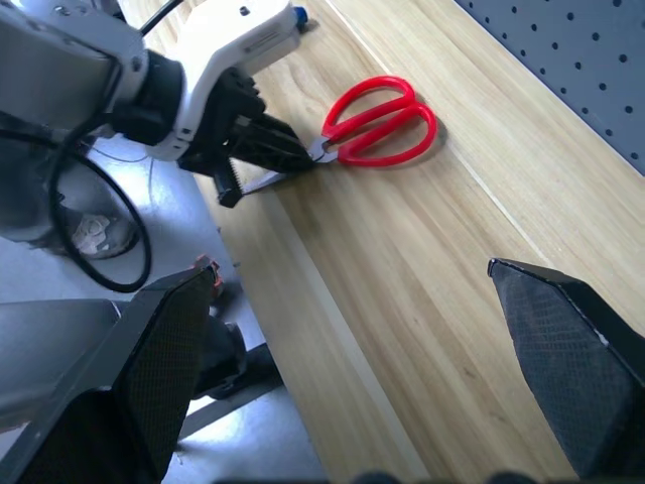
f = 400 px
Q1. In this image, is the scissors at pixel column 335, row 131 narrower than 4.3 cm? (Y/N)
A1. N.

